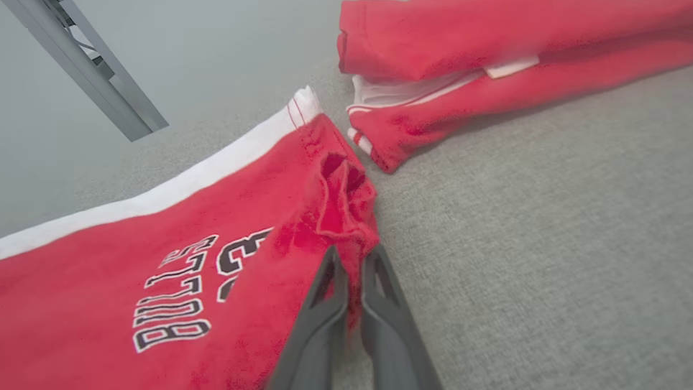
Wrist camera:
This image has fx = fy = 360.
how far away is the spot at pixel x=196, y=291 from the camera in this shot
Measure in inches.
5.0

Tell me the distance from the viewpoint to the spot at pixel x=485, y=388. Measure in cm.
9.4

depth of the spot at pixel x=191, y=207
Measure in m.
0.171

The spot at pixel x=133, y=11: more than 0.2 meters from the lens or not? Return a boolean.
True

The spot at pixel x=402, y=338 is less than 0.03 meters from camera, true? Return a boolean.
False

